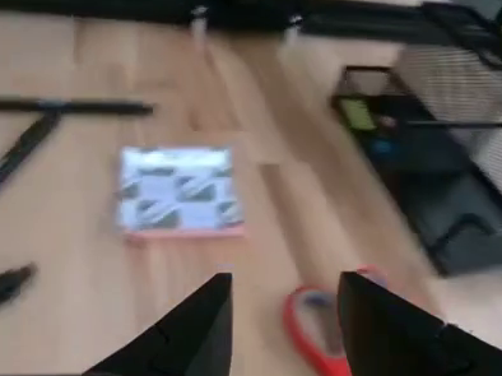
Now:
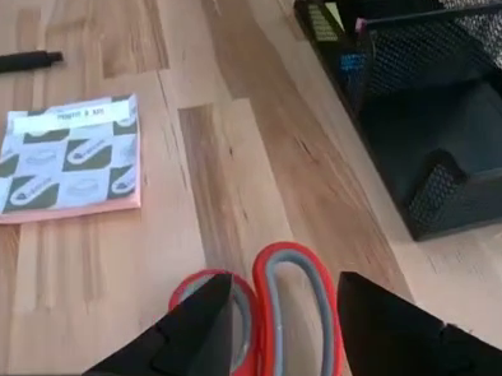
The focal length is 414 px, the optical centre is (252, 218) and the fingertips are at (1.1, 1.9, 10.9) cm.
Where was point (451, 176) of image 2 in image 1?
[478, 232]
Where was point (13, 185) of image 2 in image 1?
[140, 207]
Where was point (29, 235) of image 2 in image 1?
[157, 249]
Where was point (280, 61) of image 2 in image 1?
[326, 138]
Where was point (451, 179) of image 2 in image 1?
[478, 233]
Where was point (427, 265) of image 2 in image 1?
[452, 296]
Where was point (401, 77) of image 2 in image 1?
[416, 162]
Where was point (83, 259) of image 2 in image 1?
[204, 272]
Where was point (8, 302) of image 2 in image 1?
[149, 301]
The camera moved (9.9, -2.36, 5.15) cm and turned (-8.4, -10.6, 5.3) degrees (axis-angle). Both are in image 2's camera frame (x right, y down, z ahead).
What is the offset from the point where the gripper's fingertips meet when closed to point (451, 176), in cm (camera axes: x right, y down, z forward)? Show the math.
In image 1: (478, 232)
Lens distortion: small
Without the rotation = (478, 232) rotated by (8.4, 10.6, -5.3) degrees = (591, 141)
Shift in x = 591 - 451 = 140 px
Pixels from centre = 591 - 252 = 339 px
Depth = (focal length · move right - pixels from centre · move ahead) / shift = (414 · 9.9 - 339 · 5.15) / 140 = (4098.6 - 1745.85) / 140 = 2352.75 / 140 = 16.8 cm
Right of the camera = (x - centre x) · depth / focal length = (451 - 252) · 16.8 / 414 = 8.1 cm
Down from the camera = (y - centre y) · depth / focal length = (176 - 218) · 16.8 / 414 = -1.7 cm
From the fingertips = (right, down, depth) - fingertips = (8.1, -1.7, 16.8) - (1.1, 1.9, 10.9) = (7.0, -3.6, 5.9) cm
Between the fingers? no
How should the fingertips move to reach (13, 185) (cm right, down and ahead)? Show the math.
In image 1: (140, 207)
Lens distortion: small
Without the rotation = (140, 207) rotated by (8.4, 10.6, -5.3) degrees = (215, 154)
Shift in x = 215 - 13 = 202 px
Pixels from centre = 215 - 252 = -37 px
Depth = (focal length · move right - pixels from centre · move ahead) / shift = (414 · 9.9 - (-37) · 5.15) / 202 = (4098.6 - (-190.55)) / 202 = 4289.15 / 202 = 21.2 cm
Right of the camera ≈ -12.4 cm
Down from the camera ≈ -1.7 cm
From the fingertips = (right, down, depth) - fingertips = (-12.4, -1.7, 21.2) - (1.1, 1.9, 10.9) = (-13.5, -3.6, 10.3) cm
Between the fingers? no
